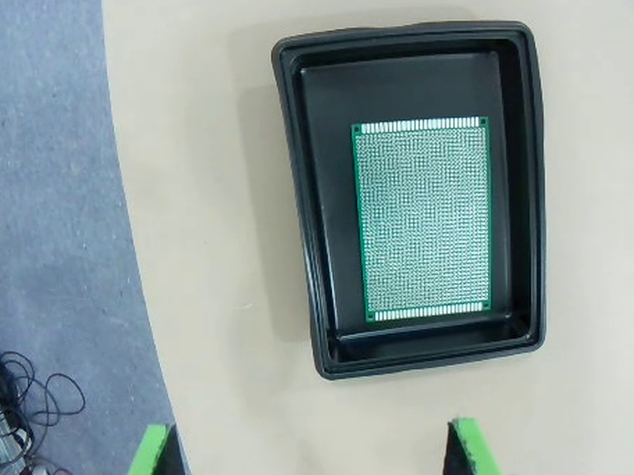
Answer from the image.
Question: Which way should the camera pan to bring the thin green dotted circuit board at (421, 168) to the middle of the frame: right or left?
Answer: right

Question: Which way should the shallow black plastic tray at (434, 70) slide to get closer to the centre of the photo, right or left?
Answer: left

